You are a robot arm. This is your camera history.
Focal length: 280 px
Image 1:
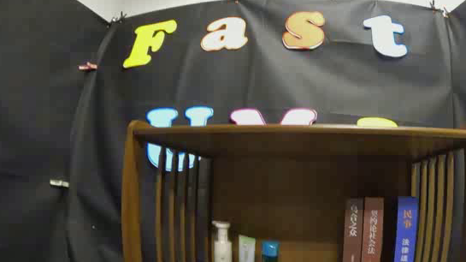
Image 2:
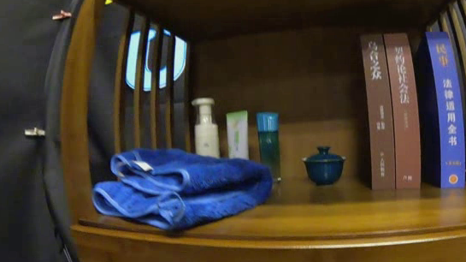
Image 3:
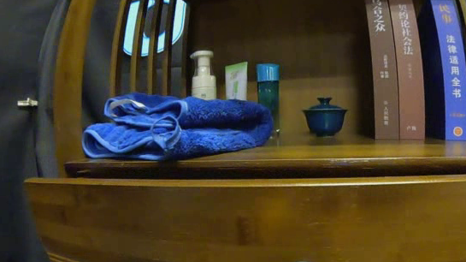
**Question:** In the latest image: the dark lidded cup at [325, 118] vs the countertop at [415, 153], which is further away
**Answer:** The dark lidded cup.

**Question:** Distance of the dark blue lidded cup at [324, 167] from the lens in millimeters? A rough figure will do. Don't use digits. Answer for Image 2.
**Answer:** Four hundred seventeen millimetres.

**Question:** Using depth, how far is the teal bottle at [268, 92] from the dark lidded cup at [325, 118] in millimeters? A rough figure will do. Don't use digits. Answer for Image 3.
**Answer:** One hundred six millimetres.

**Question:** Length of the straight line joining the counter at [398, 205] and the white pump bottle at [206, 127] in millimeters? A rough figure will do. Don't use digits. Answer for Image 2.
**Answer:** Three hundred forty-eight millimetres.

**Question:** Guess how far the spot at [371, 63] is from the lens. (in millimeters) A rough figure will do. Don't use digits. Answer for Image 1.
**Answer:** One thousand thirteen millimetres.

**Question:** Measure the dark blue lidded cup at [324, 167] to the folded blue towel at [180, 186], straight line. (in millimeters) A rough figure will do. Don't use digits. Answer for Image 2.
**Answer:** Two hundred forty-five millimetres.

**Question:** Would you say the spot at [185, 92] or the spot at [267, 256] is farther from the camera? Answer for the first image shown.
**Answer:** The spot at [185, 92].

